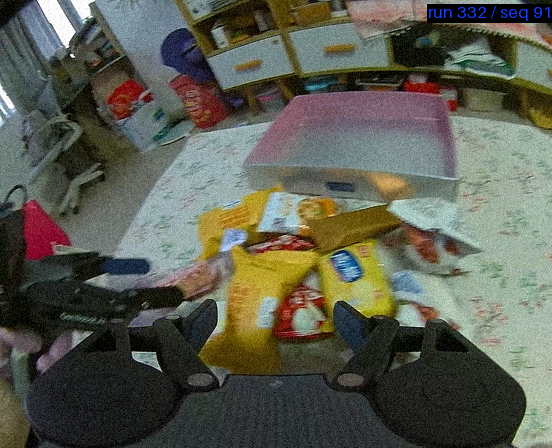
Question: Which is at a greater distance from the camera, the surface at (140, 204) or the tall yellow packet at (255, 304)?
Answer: the surface at (140, 204)

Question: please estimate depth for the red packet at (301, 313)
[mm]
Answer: around 185 millimeters

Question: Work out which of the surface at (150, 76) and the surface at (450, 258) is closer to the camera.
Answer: the surface at (450, 258)

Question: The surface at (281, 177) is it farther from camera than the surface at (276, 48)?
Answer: no

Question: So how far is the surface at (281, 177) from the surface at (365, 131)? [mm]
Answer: around 163 millimeters

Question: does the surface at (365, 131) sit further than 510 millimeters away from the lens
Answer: no

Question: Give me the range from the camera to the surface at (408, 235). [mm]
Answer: around 178 millimeters

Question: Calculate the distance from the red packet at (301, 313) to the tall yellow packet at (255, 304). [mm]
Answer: around 35 millimeters

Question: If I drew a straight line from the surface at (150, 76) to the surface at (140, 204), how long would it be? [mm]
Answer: around 986 millimeters

